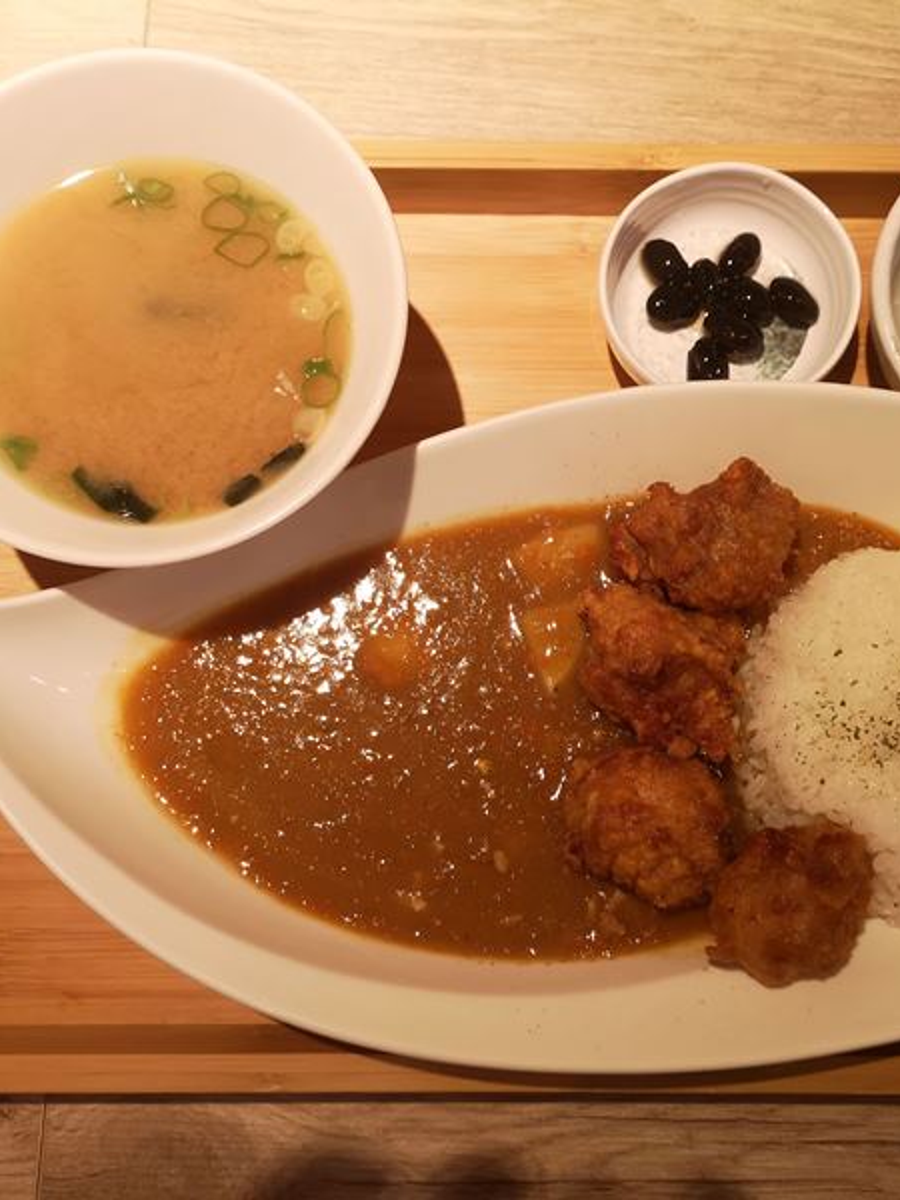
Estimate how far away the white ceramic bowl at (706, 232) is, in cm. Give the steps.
Edges: (598, 274), (861, 274)
Actual size ≈ 8.0 cm
Size in the image = 861 - 598 = 263 px
Focal length ≈ 1250 px
Distance = focal length × actual size / size in the image = 1250 × 8.0 / 263 = 38.0 cm
